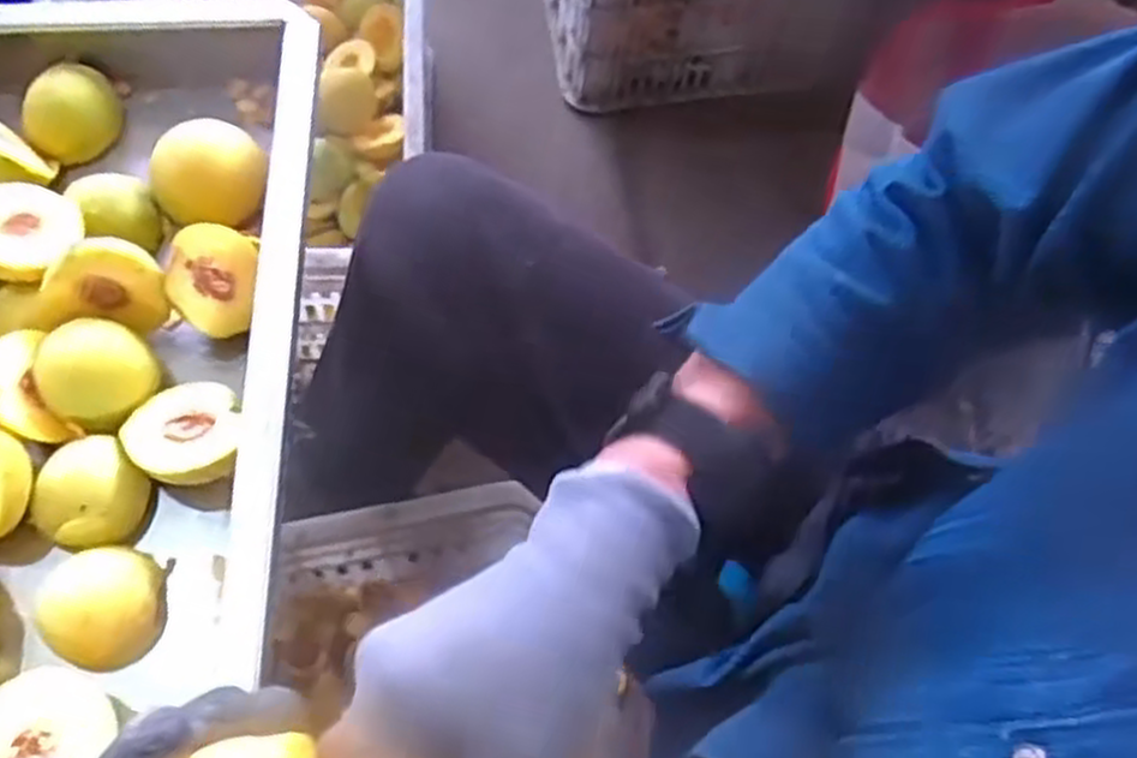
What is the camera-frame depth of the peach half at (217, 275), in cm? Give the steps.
Edge pixels: (212, 223), (213, 342)
Physical size across the line of sight ~ 6.8 cm
Apparent size = sqrt((213 - 212)**2 + (342 - 223)**2) = 119 px
Focal length ~ 920 px
Distance = focal length * physical size / apparent size = 920 * 6.8 / 119 = 52.6 cm
